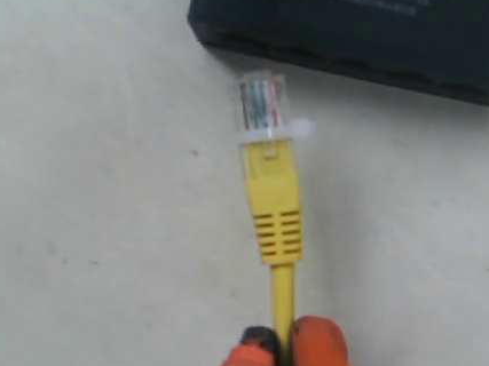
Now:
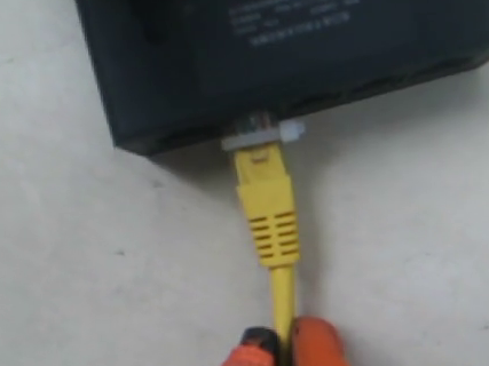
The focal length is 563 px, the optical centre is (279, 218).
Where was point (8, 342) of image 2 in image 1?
[83, 215]
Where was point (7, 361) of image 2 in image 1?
[80, 231]
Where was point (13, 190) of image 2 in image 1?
[109, 85]
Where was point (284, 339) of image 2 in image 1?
on the gripper
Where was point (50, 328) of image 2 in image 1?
[122, 210]
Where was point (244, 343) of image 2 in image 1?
on the gripper
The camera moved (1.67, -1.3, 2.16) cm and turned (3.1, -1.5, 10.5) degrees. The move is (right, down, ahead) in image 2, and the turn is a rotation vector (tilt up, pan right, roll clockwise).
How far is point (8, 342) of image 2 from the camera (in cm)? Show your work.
In image 1: (83, 215)
Lens distortion: small
Corrected for the turn = (83, 215) rotated by (-3.1, 1.5, -10.5) degrees = (104, 279)
Shift in x = 104 − 8 = 96 px
Pixels from centre = 104 − 279 = -175 px
Depth = (focal length × move right − pixels from centre × move ahead) / shift = (563 × 1.67 − (-175) × 2.16) / 96 = (940.21 − (-378)) / 96 = 1318.21 / 96 = 13.7 cm
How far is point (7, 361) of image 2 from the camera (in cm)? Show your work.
In image 1: (80, 231)
Lens distortion: small
Corrected for the turn = (80, 231) rotated by (-3.1, 1.5, -10.5) degrees = (104, 296)
Shift in x = 104 − 7 = 97 px
Pixels from centre = 104 − 279 = -175 px
Depth = (focal length × move right − pixels from centre × move ahead) / shift = (563 × 1.67 − (-175) × 2.16) / 97 = (940.21 − (-378)) / 97 = 1318.21 / 97 = 13.6 cm
